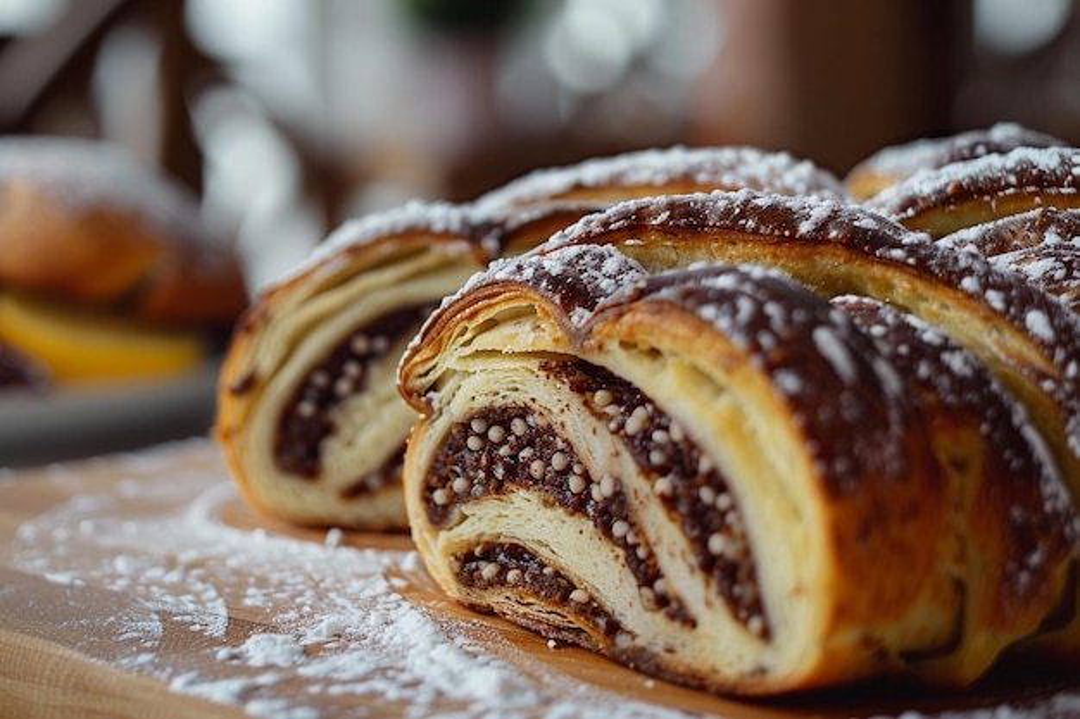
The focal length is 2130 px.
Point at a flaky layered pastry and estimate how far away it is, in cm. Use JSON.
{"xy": [382, 299], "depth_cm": 43.7}
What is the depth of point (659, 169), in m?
0.42
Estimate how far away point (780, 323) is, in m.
0.33
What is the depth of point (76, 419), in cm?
57.4
